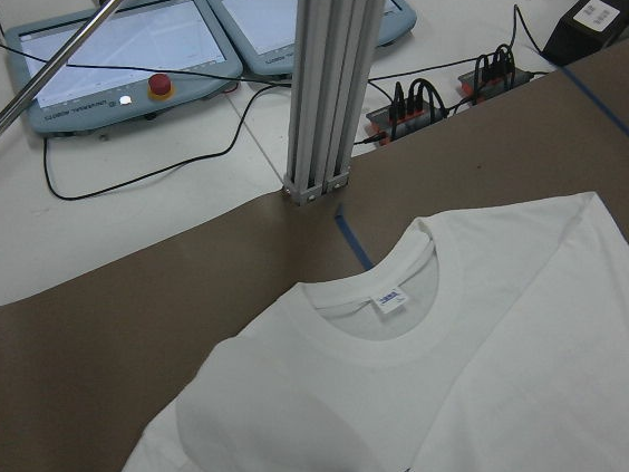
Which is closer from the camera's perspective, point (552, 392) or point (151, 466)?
point (151, 466)

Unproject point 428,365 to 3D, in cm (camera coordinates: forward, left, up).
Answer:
(48.1, -10.6, -12.1)

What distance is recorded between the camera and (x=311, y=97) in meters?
0.432

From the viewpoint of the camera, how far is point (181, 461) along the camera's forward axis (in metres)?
0.425

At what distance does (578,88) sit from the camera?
2.254 ft

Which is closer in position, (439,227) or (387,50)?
(439,227)

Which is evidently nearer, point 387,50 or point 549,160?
point 549,160

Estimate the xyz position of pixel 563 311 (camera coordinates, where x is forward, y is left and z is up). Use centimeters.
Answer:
(51.6, -25.1, -7.6)

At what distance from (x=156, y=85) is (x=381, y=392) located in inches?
20.38

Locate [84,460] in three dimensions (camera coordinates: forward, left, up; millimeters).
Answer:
(422, 186, -181)

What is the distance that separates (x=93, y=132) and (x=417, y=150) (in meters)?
0.444

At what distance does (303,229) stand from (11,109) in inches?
17.22

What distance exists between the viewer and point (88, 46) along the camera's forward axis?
2.532 feet

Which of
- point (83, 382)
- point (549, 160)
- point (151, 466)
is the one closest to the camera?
point (151, 466)

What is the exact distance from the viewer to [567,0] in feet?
3.131

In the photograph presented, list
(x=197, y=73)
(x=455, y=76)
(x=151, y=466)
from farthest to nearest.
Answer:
1. (x=455, y=76)
2. (x=197, y=73)
3. (x=151, y=466)

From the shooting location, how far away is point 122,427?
0.437m

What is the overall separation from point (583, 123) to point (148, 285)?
56.0 centimetres

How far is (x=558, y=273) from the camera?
0.539m

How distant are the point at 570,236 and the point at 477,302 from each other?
0.473 ft

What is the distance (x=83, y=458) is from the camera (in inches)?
16.65

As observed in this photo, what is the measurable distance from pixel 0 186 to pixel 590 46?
0.879m

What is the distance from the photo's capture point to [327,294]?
510 mm
